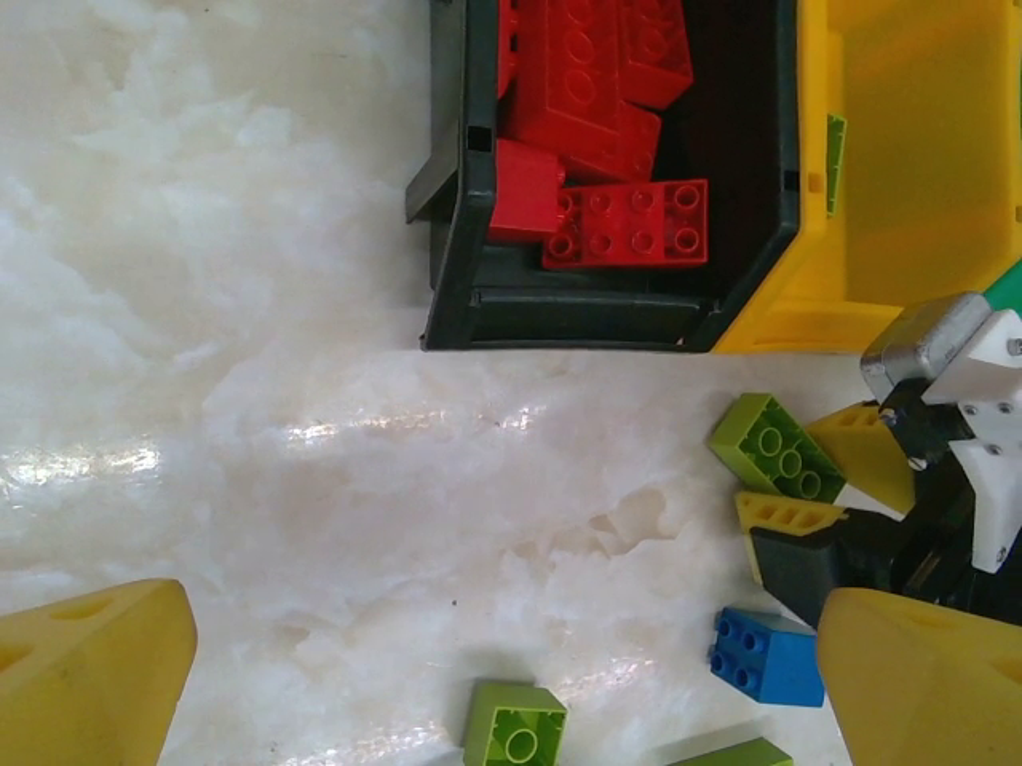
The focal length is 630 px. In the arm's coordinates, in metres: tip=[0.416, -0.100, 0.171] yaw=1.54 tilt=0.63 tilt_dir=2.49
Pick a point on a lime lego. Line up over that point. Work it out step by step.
Lime lego: pixel (514, 726)
Spot straight below the gripper: (344, 493)
Offset right in the image ≈ 0.063 m
Offset up in the image ≈ -0.088 m
Image right, in the arm's axes = (cos(yaw), sin(yaw)) = (cos(1.54), sin(1.54)) = (0.031, 1.000)
Image up, in the arm's axes = (-sin(yaw), cos(yaw)) = (-1.000, 0.031)
Move = offset right × image right + offset up × image up = 0.063 × (0.031, 1.000) + (-0.088) × (-1.000, 0.031) = (0.090, 0.060) m
Goal = tip + move = (0.416, -0.100) + (0.090, 0.060) = (0.506, -0.040) m
Distance to move = √(0.090² + 0.060²) = 0.108 m
Already lined up (within 0.02 m)? 0.108 ≥ 0.02, so no
